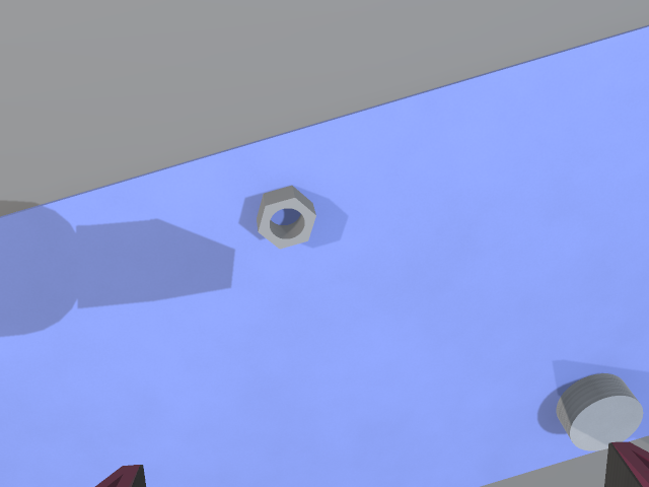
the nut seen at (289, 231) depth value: 10.1 inches.
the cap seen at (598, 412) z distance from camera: 12.7 inches.
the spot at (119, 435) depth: 12.0 inches.
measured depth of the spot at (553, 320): 12.1 inches.
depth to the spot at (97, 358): 11.1 inches.
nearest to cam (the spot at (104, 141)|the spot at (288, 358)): The spot at (104, 141).
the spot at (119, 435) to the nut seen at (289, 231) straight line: 5.1 inches.
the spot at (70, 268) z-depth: 10.1 inches.
